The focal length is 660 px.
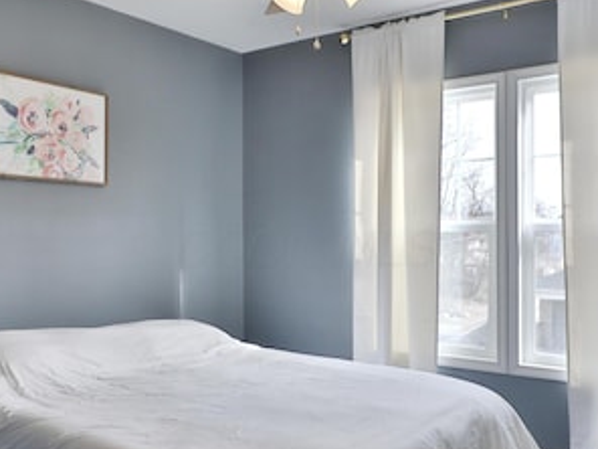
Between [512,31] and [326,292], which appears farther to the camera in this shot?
[326,292]

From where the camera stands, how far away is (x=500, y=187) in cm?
361

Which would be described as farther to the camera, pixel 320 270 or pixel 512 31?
pixel 320 270

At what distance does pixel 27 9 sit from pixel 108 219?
1166mm

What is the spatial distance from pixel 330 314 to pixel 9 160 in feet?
6.96

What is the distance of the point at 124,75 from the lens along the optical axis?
388cm

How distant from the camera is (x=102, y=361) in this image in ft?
9.63

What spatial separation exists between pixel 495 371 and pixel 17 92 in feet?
9.57

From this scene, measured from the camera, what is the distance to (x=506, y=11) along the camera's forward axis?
3581 millimetres

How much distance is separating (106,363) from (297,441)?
132 cm

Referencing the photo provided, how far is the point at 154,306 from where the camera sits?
13.2ft

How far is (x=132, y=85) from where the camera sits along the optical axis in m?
3.92

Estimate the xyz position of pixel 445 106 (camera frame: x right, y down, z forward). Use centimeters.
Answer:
(86, -69, 385)

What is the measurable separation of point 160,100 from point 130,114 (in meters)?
0.26

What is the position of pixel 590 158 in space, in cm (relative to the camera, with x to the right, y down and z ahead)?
(144, -32, 324)

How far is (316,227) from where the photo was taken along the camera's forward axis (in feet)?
14.2

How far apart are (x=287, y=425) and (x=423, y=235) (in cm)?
189

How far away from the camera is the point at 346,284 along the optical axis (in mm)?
4200

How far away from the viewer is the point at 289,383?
2.70m

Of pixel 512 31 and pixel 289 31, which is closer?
pixel 512 31

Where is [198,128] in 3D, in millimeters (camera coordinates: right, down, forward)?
(-657, -629, 4359)
